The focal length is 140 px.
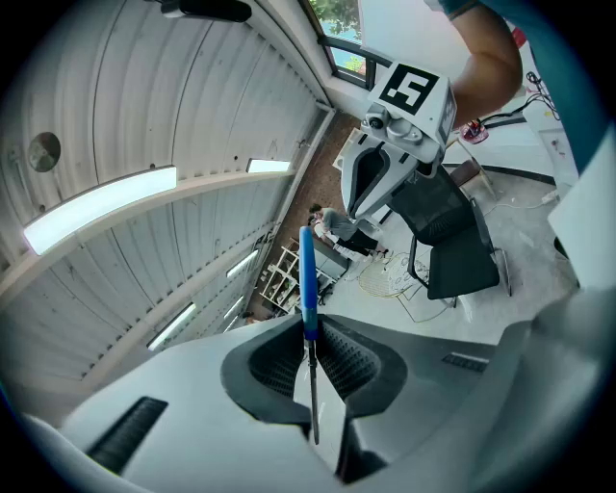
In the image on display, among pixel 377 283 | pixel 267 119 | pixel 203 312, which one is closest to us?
pixel 267 119

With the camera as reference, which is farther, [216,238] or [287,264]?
[287,264]

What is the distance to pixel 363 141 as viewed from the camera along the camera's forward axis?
16.6 centimetres

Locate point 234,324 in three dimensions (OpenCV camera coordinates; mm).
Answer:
(-3425, 3741, 5865)

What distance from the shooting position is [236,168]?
211.2 cm

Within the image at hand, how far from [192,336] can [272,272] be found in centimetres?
385.0

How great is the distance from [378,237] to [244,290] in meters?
5.841

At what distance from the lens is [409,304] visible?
1.519m

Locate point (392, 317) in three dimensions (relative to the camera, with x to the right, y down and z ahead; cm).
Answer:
(111.8, 96.6, 166.4)

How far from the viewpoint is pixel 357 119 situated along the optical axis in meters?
2.973

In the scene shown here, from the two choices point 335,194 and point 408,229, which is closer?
point 408,229

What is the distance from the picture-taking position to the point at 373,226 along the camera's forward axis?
381.4 centimetres

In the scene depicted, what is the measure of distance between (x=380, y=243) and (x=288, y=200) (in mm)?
2874

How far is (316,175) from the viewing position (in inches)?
157.57

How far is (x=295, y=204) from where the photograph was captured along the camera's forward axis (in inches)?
181.47

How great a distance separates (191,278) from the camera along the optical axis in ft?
8.199

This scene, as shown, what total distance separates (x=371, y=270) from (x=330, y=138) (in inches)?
139.77
